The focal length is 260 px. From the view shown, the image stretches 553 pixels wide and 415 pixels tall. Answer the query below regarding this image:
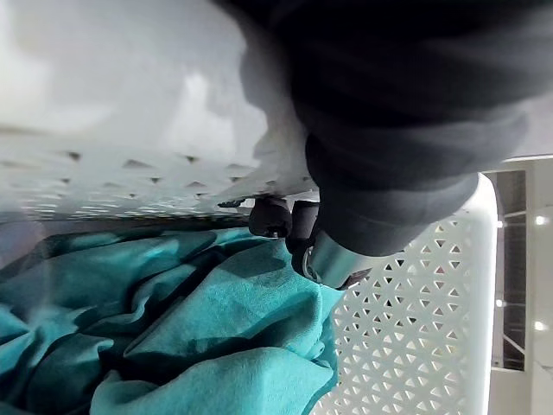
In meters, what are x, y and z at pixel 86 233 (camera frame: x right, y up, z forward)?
(-0.110, -0.010, 0.147)

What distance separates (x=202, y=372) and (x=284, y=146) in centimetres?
10.3

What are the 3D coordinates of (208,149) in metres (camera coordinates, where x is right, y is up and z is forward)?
(-0.017, 0.016, 0.061)

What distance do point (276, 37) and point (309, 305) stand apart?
124mm

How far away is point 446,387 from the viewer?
0.184m

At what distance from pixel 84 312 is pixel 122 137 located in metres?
0.135

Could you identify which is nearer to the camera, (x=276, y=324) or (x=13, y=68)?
(x=13, y=68)

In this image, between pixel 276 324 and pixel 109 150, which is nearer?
pixel 109 150

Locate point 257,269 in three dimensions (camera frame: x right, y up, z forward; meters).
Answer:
(-0.014, -0.029, 0.139)

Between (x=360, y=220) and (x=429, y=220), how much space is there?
0.058ft

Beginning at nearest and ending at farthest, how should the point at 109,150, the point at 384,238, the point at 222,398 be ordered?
the point at 109,150 → the point at 384,238 → the point at 222,398

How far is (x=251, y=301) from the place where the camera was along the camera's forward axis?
0.134 metres

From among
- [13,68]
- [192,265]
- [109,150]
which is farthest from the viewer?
[192,265]

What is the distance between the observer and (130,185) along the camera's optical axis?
0.259 feet

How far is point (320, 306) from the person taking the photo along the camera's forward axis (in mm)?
150

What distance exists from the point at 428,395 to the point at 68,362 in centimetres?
22.8

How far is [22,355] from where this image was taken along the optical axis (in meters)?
0.123

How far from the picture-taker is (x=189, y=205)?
119 mm

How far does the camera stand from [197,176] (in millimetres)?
78

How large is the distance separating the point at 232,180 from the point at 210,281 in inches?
2.80

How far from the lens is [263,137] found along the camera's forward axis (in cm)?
6.5

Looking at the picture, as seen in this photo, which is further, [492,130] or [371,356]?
[371,356]

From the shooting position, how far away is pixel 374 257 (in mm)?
84
